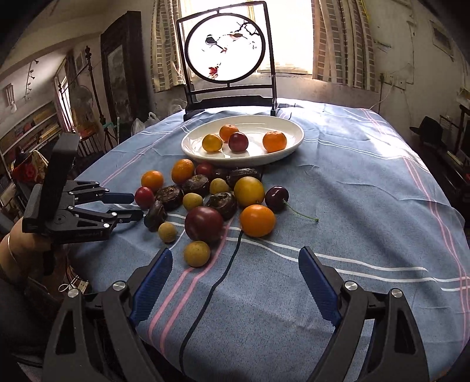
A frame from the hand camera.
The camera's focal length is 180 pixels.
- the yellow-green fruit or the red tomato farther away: the red tomato
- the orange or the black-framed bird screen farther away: the black-framed bird screen
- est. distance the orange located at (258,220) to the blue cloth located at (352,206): 12.7 cm
